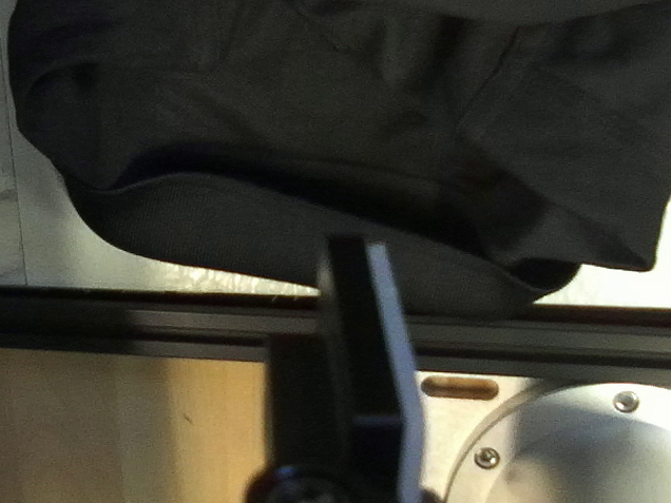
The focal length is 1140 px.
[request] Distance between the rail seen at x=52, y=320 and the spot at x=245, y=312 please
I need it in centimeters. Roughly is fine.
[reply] 8 cm
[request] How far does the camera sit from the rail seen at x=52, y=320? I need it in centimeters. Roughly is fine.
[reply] 43 cm
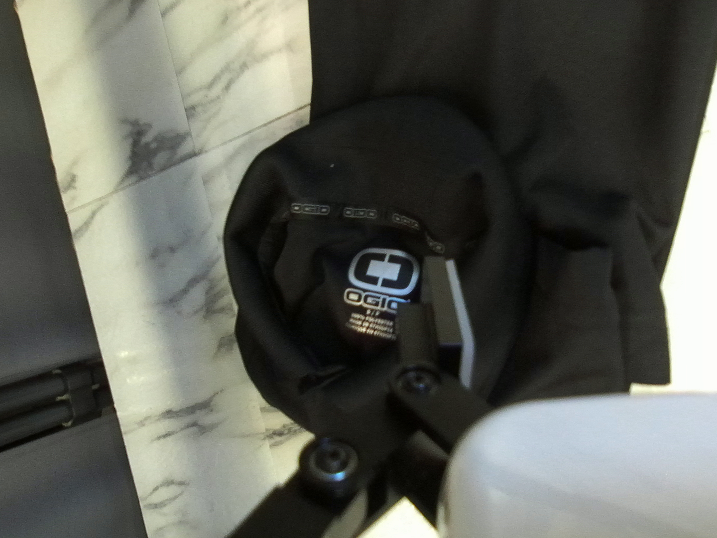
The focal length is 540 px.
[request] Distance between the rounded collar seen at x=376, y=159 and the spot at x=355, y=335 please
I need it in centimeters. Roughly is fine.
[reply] 9 cm
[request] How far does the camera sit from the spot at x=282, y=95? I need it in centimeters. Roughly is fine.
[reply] 36 cm
